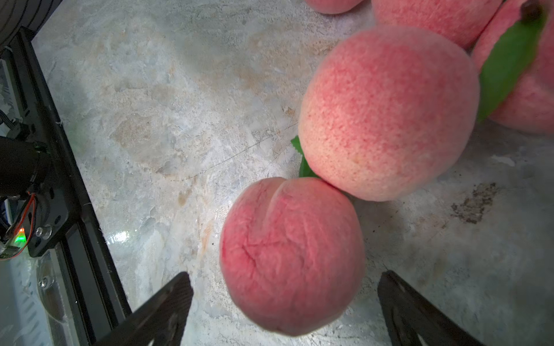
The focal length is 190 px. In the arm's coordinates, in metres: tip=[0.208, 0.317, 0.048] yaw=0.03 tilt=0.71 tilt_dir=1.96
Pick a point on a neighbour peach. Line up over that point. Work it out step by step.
Neighbour peach: at (387, 110)
Spot straight below the gripper: (283, 282)
Gap right in the picture ~ 0.046 m
Gap up in the picture ~ 0.064 m
Picture right, in the arm's axes = (cos(yaw), sin(yaw)) = (cos(0.03), sin(0.03)) = (1.000, 0.030)
Picture up, in the arm's axes = (-sin(yaw), cos(yaw)) = (-0.030, 1.000)
Move = gap right * picture right + gap up * picture up = 0.046 * (1.000, 0.030) + 0.064 * (-0.030, 1.000) = (0.044, 0.065) m
Goal = tip + move = (0.208, 0.317) + (0.044, 0.065) = (0.252, 0.382) m
Length of the move = sqrt(0.044**2 + 0.065**2) = 0.078 m
Lined up to begin with (within 0.02 m)? 0.078 >= 0.02, so no
